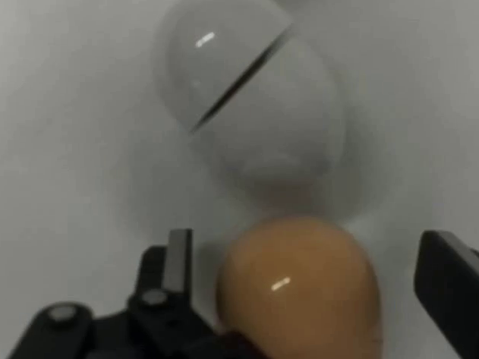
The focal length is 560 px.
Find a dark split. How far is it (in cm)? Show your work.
Pixel: (239, 84)
Endpoints: (191, 132), (288, 32)
Size in the image = sqrt((288 - 191)^2 + (132 - 32)^2) = 139 px
Actual size: about 3.4 cm
Depth = focal length * actual size / size in the image = 560 * 3.4 / 139 = 13.7 cm
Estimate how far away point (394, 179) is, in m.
0.172
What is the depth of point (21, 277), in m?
0.180
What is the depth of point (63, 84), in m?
0.171
